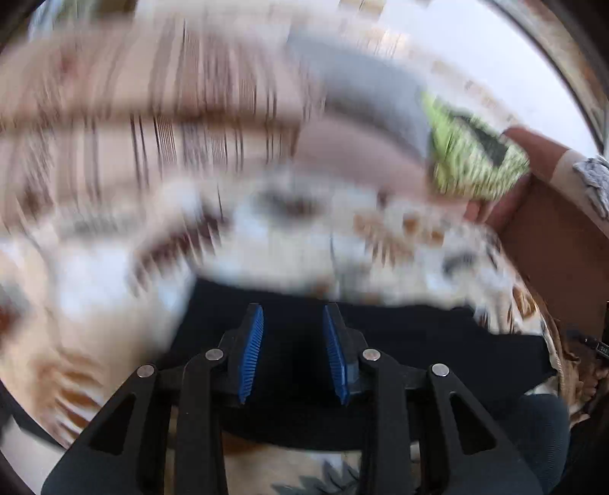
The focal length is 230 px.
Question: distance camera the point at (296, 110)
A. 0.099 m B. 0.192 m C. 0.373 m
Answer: C

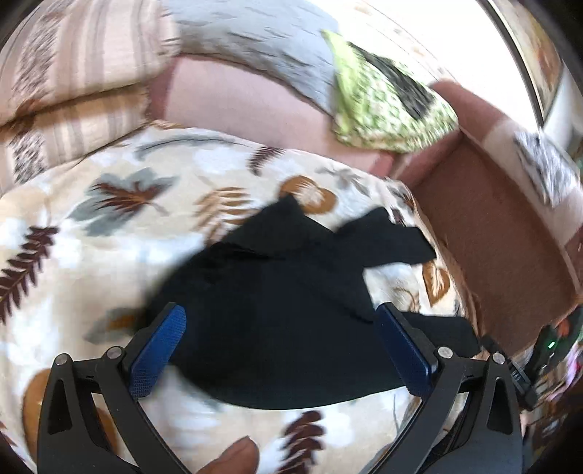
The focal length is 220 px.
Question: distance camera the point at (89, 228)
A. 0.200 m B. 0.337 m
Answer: A

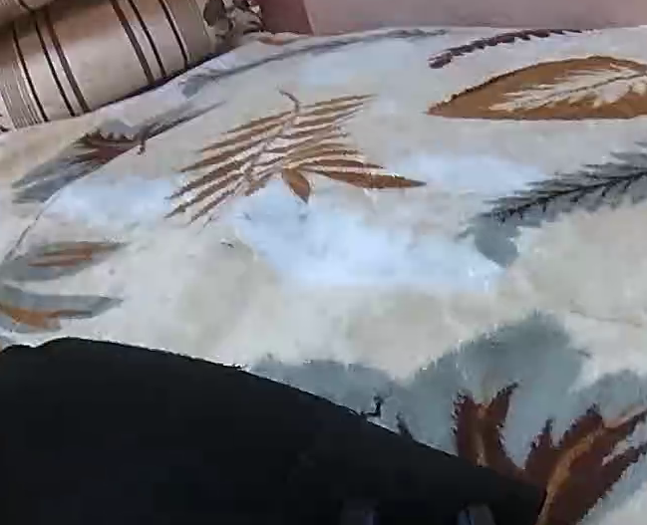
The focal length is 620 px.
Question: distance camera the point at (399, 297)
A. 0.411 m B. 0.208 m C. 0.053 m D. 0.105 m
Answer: B

